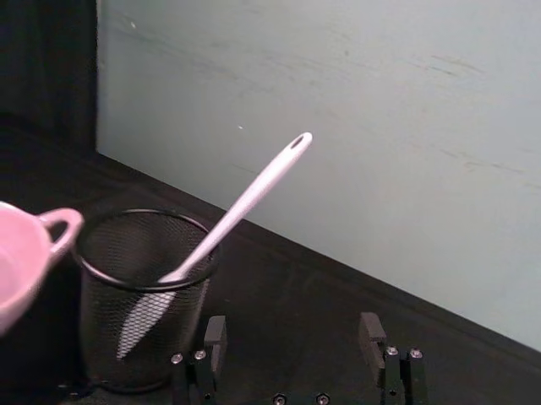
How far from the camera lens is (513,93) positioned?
22.38 inches

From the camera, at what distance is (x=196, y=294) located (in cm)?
21.8

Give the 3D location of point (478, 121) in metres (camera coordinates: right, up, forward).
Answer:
(0.378, 0.150, 0.600)

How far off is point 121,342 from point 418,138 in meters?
0.618

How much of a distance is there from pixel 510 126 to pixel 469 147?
7.0cm

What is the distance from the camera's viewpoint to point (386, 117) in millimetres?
653

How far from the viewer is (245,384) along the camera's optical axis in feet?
0.879

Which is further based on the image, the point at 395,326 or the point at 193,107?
the point at 193,107

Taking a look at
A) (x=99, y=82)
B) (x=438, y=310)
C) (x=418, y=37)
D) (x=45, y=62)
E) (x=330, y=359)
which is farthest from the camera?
(x=99, y=82)

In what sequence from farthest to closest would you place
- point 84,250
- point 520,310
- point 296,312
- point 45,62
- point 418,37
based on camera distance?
point 45,62, point 520,310, point 418,37, point 296,312, point 84,250

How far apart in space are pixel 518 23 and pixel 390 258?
19.07 inches

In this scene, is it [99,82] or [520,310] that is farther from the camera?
[99,82]

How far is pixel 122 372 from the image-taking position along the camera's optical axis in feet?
0.737

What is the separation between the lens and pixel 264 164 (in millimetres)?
780

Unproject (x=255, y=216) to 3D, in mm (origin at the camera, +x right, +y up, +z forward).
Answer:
(-36, -33, 836)

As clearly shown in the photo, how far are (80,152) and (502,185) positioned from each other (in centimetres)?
74.4

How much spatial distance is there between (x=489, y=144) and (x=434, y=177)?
0.351 feet

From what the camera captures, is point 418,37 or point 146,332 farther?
point 418,37

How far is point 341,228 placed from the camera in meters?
0.763

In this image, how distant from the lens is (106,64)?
85.2 centimetres

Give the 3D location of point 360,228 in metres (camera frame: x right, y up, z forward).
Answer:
(0.203, -0.056, 0.746)

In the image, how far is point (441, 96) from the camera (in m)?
0.608
